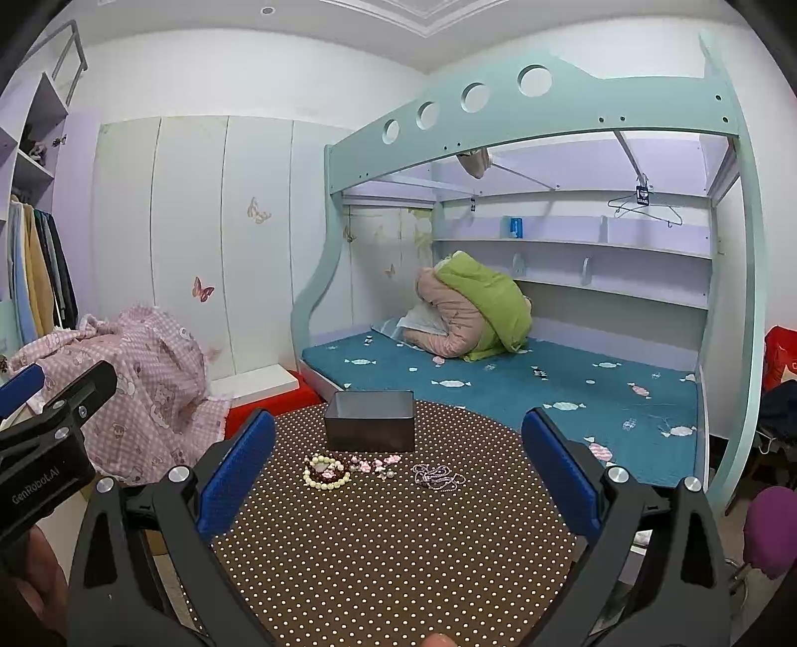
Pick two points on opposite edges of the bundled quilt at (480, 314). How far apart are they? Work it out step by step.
True size ≈ 67.9 cm
Edges: (416, 291), (528, 332)
Size in pixels = √((528 − 416)² + (332 − 291)²) = 119 px
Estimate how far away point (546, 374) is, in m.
1.338
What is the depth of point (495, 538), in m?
0.285
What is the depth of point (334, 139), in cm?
164.2
